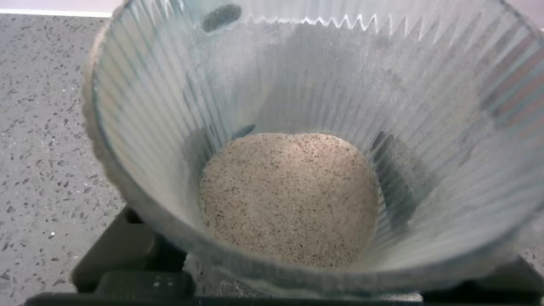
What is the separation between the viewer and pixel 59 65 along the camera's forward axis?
208 mm

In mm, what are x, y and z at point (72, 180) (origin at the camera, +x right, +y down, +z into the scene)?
(-111, 16, 155)

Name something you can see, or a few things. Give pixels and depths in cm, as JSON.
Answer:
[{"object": "ribbed cup", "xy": [314, 135], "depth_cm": 16.4}]

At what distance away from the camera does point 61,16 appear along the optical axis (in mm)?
243

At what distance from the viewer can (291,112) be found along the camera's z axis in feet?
0.526

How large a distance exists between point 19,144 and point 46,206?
53 millimetres

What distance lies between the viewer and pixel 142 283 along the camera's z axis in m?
0.060

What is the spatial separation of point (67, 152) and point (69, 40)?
119mm

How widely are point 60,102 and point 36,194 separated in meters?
0.070

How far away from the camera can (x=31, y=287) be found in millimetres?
125

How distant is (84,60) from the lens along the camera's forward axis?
211mm

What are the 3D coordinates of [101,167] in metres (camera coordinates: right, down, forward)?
(-0.097, 0.009, 0.160)

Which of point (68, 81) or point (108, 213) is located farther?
point (68, 81)

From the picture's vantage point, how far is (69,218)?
0.471 ft

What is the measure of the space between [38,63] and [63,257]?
162mm

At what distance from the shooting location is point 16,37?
0.744ft
